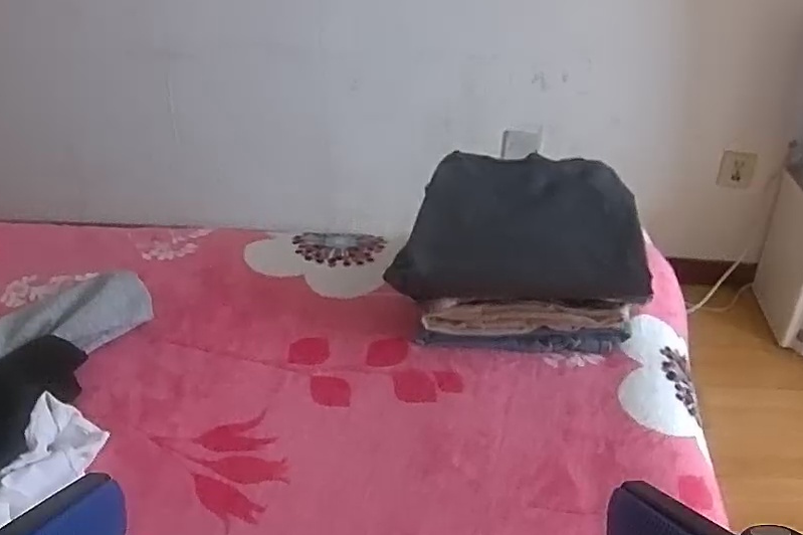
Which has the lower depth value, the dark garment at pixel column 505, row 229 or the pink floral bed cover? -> The pink floral bed cover.
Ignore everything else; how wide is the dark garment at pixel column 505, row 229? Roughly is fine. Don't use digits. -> Twenty-four centimetres.
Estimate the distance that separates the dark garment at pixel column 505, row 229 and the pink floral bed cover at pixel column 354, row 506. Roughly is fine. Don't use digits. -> Thirty-three centimetres.
